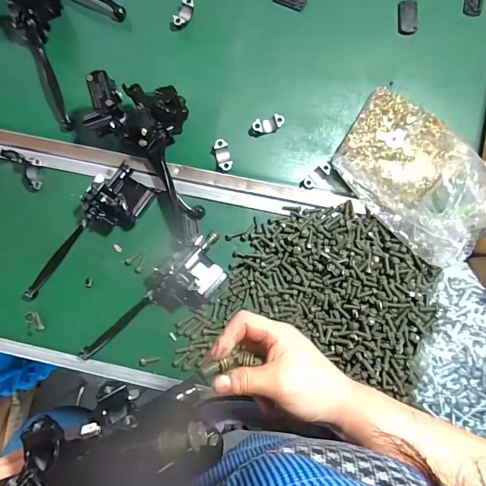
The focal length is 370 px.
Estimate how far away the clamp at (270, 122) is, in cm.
52.0
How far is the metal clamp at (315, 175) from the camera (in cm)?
50.7
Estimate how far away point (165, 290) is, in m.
0.460
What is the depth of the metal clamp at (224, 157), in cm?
51.5
